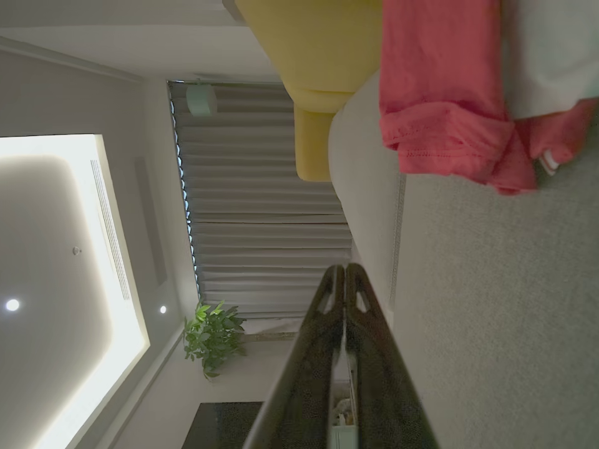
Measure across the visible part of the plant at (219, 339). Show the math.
Real size: about 59.2 cm
Edges: (184, 340), (239, 339)
Apparent size = sqrt((239 - 184)^2 + (340 - 339)^2) = 55 px
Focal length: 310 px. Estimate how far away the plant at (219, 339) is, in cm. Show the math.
Depth = focal length * real size / apparent size = 310 * 59.2 / 55 = 333.7 cm
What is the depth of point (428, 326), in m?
0.28
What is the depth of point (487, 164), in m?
0.14
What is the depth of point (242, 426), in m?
2.62
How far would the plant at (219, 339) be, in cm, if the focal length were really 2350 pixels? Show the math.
Depth = focal length * real size / apparent size = 2350 * 59.2 / 55 = 2529.5 cm
